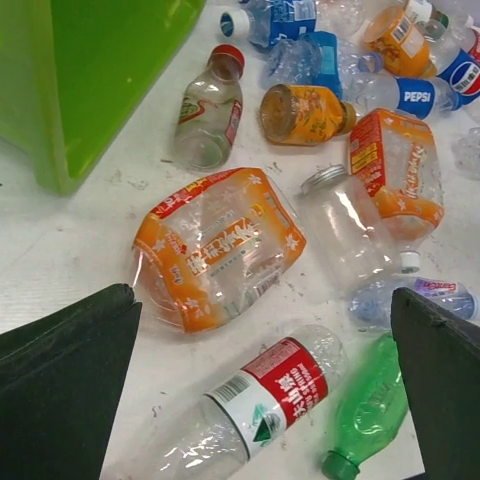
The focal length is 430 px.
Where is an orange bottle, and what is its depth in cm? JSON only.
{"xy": [304, 115], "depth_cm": 46.7}
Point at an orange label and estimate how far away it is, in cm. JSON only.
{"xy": [195, 255], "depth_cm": 37.3}
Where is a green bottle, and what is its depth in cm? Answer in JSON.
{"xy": [371, 412], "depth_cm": 40.1}
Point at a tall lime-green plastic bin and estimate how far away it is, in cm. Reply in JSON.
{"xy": [44, 67], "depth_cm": 22.4}
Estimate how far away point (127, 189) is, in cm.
41.2
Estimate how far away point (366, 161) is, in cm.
50.5
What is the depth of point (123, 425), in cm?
34.8
